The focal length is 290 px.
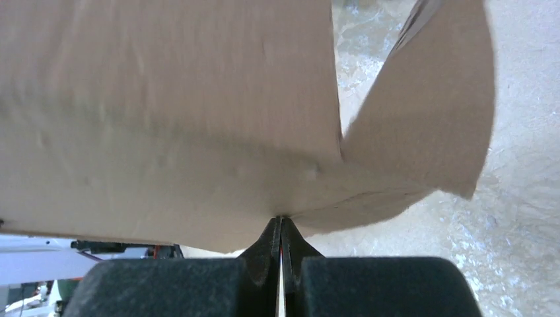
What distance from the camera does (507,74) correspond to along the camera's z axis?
181 mm

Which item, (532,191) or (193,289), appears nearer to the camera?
(193,289)

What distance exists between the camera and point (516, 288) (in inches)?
6.41

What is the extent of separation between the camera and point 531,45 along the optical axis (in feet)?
0.569

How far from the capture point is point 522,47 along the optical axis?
177mm

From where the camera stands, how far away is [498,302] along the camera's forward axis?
0.551ft

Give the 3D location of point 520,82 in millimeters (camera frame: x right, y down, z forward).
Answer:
(145, -48, 175)

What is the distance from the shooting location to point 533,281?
0.517ft

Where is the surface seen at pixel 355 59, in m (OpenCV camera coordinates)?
(0.069, -0.100, 0.279)

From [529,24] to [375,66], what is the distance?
0.109 meters

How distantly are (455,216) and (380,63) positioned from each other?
0.144 m

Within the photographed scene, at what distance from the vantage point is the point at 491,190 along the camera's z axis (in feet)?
0.585

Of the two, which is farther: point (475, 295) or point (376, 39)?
point (376, 39)

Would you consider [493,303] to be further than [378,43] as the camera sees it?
No

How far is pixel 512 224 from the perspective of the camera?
0.552 feet

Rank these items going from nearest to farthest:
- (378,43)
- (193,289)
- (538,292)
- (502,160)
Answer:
(193,289)
(538,292)
(502,160)
(378,43)

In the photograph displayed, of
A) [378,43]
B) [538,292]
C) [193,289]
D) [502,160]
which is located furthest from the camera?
[378,43]

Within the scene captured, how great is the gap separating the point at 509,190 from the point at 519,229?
0.023 m

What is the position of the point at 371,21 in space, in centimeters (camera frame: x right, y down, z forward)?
(8.2, -13.3, 27.1)

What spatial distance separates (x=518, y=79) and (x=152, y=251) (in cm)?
66.6

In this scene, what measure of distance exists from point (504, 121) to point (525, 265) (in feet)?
0.283

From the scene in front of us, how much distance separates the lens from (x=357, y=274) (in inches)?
1.48

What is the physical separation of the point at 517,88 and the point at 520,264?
0.346 feet
